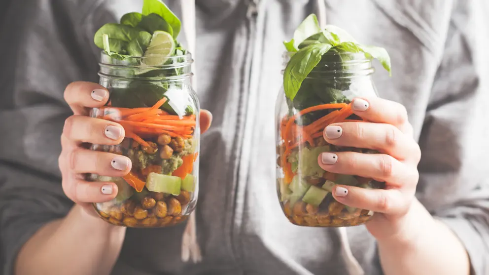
Any idea how wide the mason jar at pixel (152,140) is, in centimetres? Answer in JSON.

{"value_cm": 8.3}

need width of the glass jar at pixel (311,141)
In centimetres, please. Answer in JSON.

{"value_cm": 7.5}

Please give distance of the mason jar at pixel (152,140) from the cucumber chunk at pixel (163,183). In centimetres, please. Answer in JSON.

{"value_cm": 3.4}

How long is the glass jar at pixel (311,141) in reality, in centimetres? Answer in JSON.

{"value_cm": 13.6}

how wide the cucumber chunk at pixel (163,183) is, in centimetres? Answer in JSON.

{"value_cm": 1.4}

Before I go further, how long is the cucumber chunk at pixel (163,183), in centimetres? Answer in JSON.

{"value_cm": 2.6}

I'd like the distance from the camera to the glass jar at pixel (311,141). In centimetres, please. Answer in JSON.

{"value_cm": 59.3}

What is the distance between the camera and the green leafy green at pixel (302,67), in centimetres? Answer in JSON.

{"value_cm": 56.3}

